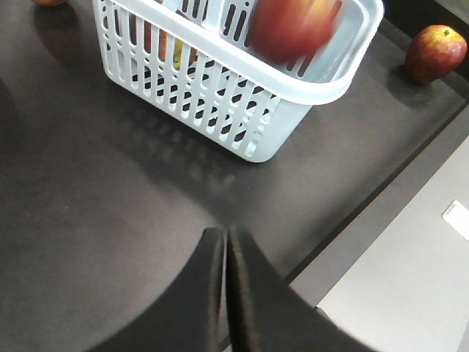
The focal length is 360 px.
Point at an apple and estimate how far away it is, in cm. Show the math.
Position in the image: (437, 50)
Edge pixels: (415, 36), (450, 71)
Size in the image = √((450 - 415)² + (71 - 36)²) = 49 px
Physical size ≈ 7.0 cm
Distance = focal length × physical size / size in the image = 360 × 7.0 / 49 = 51.4 cm
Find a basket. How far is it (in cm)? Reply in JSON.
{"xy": [246, 103], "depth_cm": 32.4}
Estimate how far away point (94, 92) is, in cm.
41.3
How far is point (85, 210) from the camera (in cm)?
33.7
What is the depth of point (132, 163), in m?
0.375
